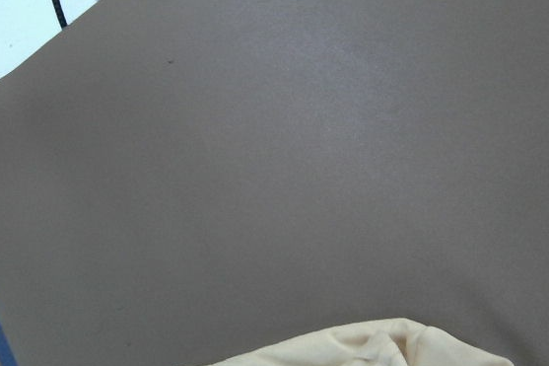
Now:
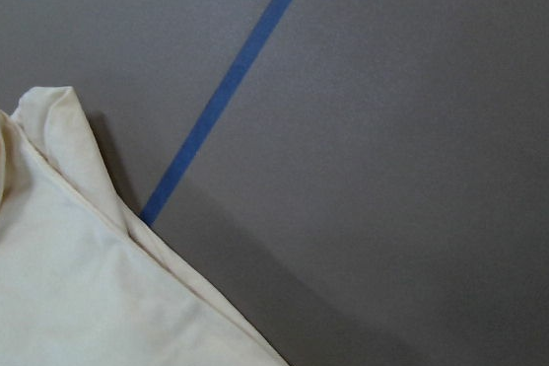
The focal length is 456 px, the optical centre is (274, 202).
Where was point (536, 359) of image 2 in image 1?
out of view
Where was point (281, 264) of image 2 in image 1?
out of view
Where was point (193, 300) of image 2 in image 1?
out of view
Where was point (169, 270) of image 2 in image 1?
out of view
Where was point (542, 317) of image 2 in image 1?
out of view
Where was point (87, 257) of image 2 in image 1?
out of view
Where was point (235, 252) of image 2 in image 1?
out of view
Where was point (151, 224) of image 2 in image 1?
out of view
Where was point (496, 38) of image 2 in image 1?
out of view
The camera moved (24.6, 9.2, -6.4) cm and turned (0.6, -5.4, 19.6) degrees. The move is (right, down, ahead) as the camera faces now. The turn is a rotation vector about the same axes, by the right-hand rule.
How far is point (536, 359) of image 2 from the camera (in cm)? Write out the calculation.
Same point in image 1: out of view, so can't triangulate
Depth ≈ 16.2 cm
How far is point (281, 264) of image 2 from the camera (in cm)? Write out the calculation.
Same point in image 1: out of view, so can't triangulate
Depth ≈ 20.6 cm
